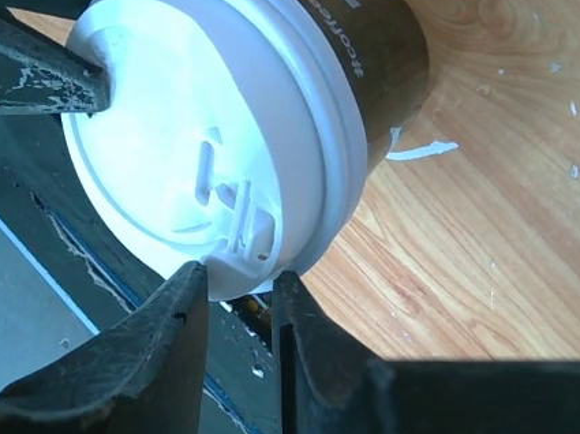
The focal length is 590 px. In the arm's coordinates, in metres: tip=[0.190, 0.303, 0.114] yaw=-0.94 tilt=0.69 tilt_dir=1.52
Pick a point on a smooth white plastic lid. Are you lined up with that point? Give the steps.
Smooth white plastic lid: at (219, 157)
Where the gripper would land if lowered straight down: (239, 276)
Gap right in the picture ≈ -0.002 m
Gap up in the picture ≈ 0.033 m
Picture right, in the arm's axes = (cos(yaw), sin(yaw)) = (cos(-0.94), sin(-0.94)) = (0.590, -0.808)
Picture up, in the arm's axes = (-sin(yaw), cos(yaw)) = (0.808, 0.590)
Move = gap right * picture right + gap up * picture up = -0.002 * (0.590, -0.808) + 0.033 * (0.808, 0.590) = (0.025, 0.021) m
Goal = tip + move = (0.190, 0.303) + (0.025, 0.021) = (0.215, 0.324) m
Distance to move = sqrt(0.025^2 + 0.021^2) = 0.033 m
Lined up (within 0.02 m)? 0.033 >= 0.02, so no
